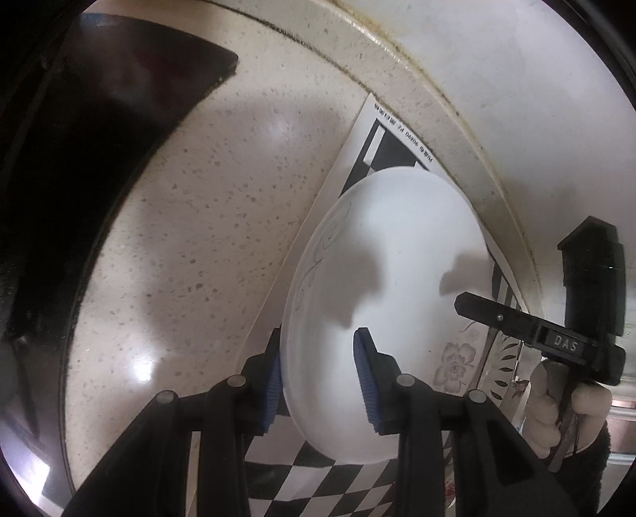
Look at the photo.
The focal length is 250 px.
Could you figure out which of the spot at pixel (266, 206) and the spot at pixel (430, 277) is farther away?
the spot at pixel (430, 277)
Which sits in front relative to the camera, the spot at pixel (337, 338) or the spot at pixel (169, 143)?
the spot at pixel (169, 143)
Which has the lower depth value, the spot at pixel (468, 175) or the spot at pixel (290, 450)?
the spot at pixel (290, 450)
